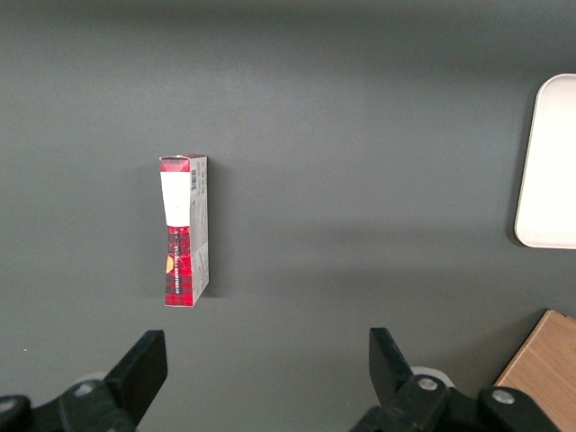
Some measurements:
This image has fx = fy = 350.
Work out how far the spot at 19,187 is from the camera's viewpoint. Spell it out.
Answer:
Five hundred thirty-three millimetres.
What's the depth of the spot at 121,328 in this frame? Spell it out.
Answer:
Five hundred eighty-one millimetres.
The spot at 242,419 is it farther from camera than the spot at 243,132? Reply YES or NO.
Answer:
YES.
How far back from the lens is the spot at 368,67? Spell it out.
Answer:
Five hundred three millimetres.
If I'm looking through this camera, how far away is the spot at 229,274? Spell it out.
Answer:
Five hundred sixty-six millimetres.
